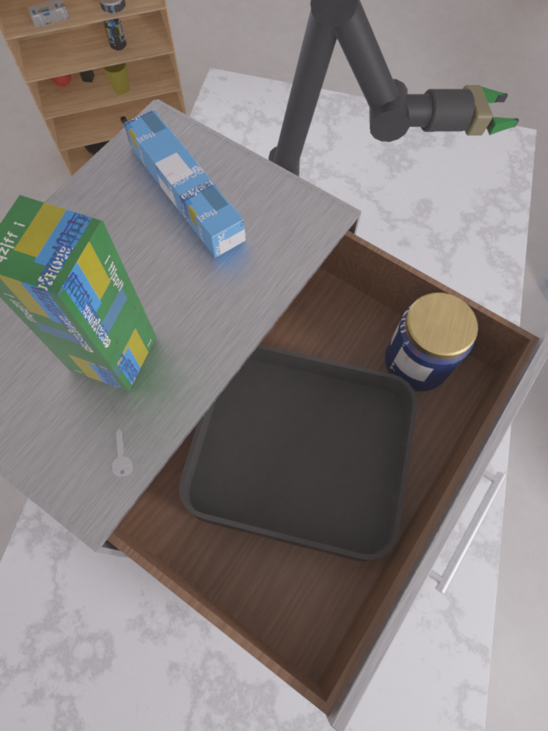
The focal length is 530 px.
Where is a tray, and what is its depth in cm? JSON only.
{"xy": [305, 455], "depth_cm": 65.3}
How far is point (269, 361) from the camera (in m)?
0.693
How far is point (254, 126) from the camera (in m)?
1.399
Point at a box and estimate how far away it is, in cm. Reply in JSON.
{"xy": [185, 183], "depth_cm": 60.4}
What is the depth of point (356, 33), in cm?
81.6
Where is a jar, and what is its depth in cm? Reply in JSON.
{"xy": [431, 340], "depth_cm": 58.8}
